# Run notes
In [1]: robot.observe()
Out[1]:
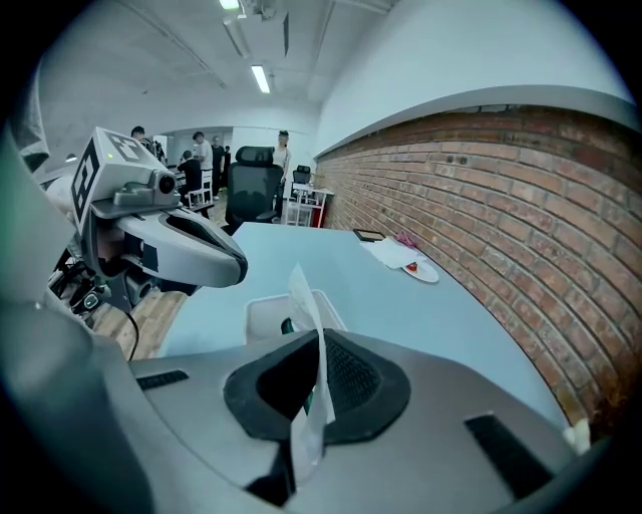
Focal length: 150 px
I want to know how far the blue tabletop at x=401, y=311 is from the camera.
30.2 cm
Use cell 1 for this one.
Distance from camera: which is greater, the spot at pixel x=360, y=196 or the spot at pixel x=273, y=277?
The spot at pixel x=360, y=196
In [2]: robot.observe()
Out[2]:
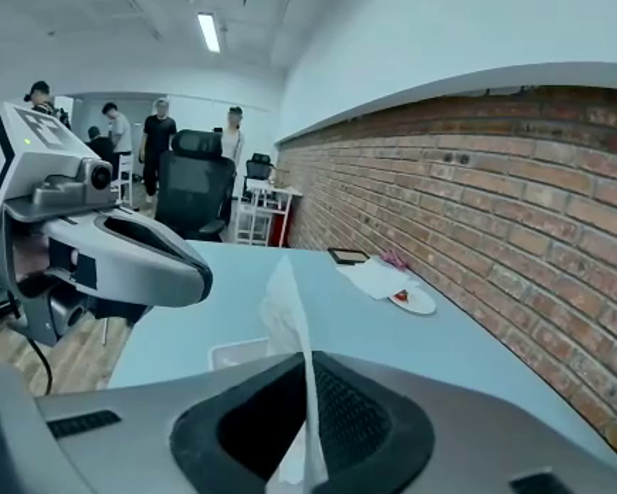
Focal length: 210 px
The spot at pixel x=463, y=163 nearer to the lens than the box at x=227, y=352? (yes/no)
No
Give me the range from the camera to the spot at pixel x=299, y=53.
297.7 cm
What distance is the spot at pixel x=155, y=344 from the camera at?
26.5 cm
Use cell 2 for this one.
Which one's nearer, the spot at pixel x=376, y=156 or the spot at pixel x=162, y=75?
The spot at pixel x=376, y=156
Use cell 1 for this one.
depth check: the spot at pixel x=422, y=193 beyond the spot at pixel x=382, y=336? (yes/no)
Yes
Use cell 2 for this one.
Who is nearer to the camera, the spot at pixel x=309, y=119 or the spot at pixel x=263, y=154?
The spot at pixel x=309, y=119
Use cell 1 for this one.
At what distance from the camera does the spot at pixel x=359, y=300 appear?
31.5 cm
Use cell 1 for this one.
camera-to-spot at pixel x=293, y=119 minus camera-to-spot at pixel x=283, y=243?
288.9 cm
